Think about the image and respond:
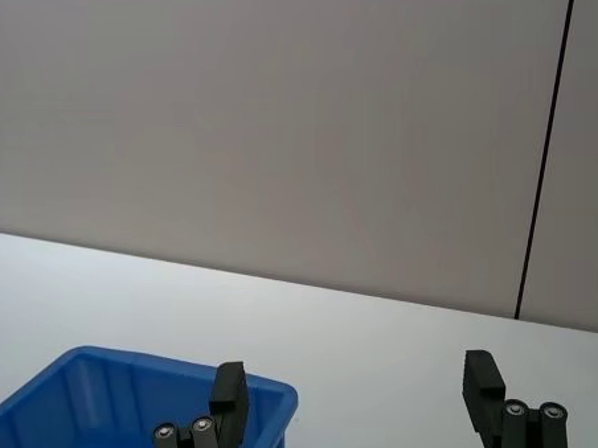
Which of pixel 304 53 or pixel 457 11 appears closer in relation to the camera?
pixel 457 11

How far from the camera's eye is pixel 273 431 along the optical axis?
12.35 inches

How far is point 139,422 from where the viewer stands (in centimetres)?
39.5

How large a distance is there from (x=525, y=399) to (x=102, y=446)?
34.4 cm

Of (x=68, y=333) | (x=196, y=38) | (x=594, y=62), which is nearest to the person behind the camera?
(x=594, y=62)

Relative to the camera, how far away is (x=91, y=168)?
0.689 metres

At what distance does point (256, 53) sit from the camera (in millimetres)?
558

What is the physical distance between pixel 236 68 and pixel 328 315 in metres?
0.285

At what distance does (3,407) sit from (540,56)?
0.497 meters

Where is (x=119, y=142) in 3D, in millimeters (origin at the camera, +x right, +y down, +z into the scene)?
(-218, -100, 660)

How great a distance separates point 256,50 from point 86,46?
0.214 metres

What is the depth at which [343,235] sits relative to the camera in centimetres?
59.4

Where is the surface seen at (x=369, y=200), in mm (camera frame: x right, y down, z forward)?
(78, -26, 567)

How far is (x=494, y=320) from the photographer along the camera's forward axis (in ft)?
1.774

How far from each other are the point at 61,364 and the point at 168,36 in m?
0.373

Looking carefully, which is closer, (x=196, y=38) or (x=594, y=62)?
(x=594, y=62)

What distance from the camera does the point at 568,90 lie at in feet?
1.493

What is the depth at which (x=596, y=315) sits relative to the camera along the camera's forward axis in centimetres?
51.4

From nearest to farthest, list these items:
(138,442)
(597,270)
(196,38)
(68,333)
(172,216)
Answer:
(138,442)
(597,270)
(68,333)
(196,38)
(172,216)

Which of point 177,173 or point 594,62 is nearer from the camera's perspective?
point 594,62

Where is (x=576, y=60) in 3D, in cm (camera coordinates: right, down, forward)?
(24.5, -14.5, 44.4)

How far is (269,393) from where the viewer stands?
0.346 meters

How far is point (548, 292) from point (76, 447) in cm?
45.6
